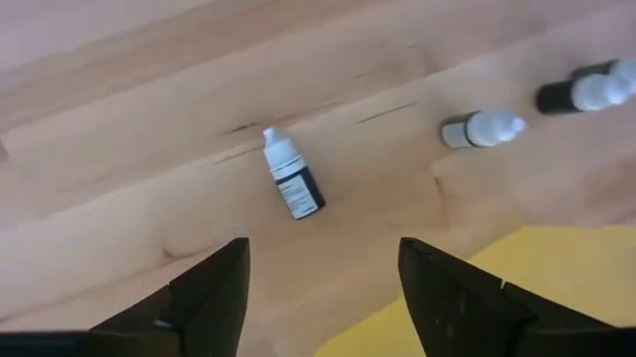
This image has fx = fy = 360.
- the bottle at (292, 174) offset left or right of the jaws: 14 millimeters to the left.
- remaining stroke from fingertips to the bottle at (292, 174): 74 millimeters.
